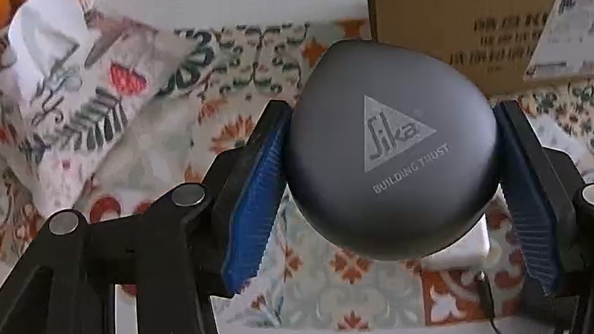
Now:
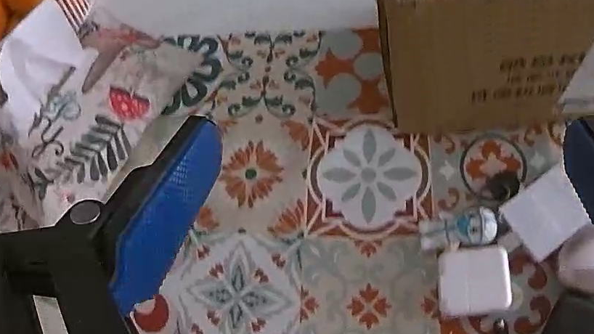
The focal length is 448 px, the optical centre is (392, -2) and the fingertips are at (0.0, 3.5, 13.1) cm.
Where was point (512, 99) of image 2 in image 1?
[486, 63]
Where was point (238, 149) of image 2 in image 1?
[228, 124]
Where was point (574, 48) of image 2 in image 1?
[537, 8]
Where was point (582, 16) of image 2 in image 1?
out of view
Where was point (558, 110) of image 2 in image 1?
[528, 76]
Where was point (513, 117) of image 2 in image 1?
[487, 83]
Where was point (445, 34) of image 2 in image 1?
out of view
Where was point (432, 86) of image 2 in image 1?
[410, 46]
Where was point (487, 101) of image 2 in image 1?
[464, 64]
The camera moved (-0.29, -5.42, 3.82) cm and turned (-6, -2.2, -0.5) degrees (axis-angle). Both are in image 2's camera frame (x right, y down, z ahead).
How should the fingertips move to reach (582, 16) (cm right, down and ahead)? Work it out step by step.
In image 1: out of view, so can't triangulate
Estimated depth ≈ 23.2 cm
Right of the camera ≈ 10.5 cm
Down from the camera ≈ 1.0 cm
Offset = (right, down, depth) - fingertips = (10.5, 1.0, 23.2) - (0.0, 3.5, 13.1) = (10.5, -2.5, 10.1) cm
Between the fingers? no
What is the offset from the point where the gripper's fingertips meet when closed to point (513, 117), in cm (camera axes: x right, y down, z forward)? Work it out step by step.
In image 1: (487, 83)
Lens distortion: small
With the camera's turn undone = (487, 83) rotated by (6, 2.2, 0.5) degrees = (503, 37)
Disparity in y = 37 - 117 = -80 px
Pixels from centre = 37 - (-2) = 39 px
Depth = (focal length · move down - pixels from centre · move ahead) / disparity = (448 · (-5.42) - 39 · 3.82) / (-80) = (-2428.16 - 148.98) / (-80) = -2577.14 / (-80) = 32.2 cm
Right of the camera ≈ 9.1 cm
Down from the camera ≈ 9.1 cm
Offset = (right, down, depth) - fingertips = (9.1, 9.1, 32.2) - (0.0, 3.5, 13.1) = (9.1, 5.6, 19.1) cm
Between the fingers? no
